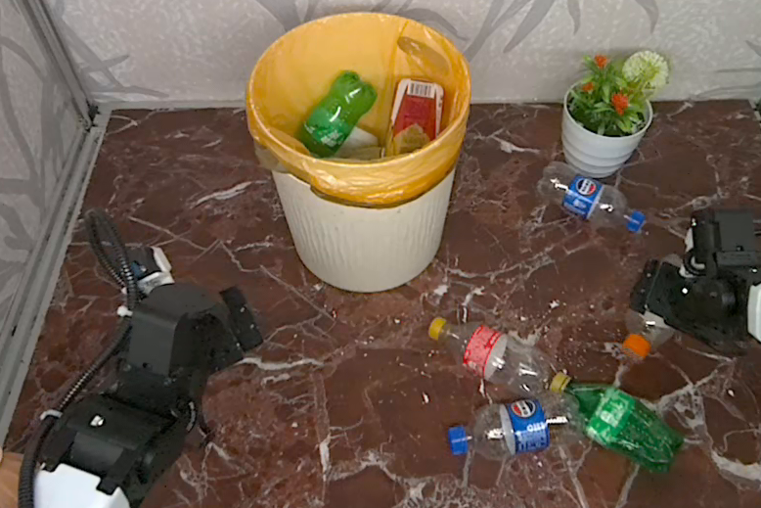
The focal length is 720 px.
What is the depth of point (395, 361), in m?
0.941
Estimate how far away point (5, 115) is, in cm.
104.3
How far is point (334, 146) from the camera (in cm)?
98.0
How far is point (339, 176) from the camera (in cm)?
77.6
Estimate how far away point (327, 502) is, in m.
0.829
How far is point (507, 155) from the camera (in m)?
1.167
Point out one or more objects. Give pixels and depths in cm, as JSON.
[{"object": "green sprite bottle", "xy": [625, 422], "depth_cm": 85.9}, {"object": "white ribbed trash bin", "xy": [345, 246], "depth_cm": 90.4}, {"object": "potted artificial plant", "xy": [607, 113], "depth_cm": 103.6}]
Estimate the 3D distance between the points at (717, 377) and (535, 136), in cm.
45.5
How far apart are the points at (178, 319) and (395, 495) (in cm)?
40.3
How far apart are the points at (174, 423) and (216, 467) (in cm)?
32.5
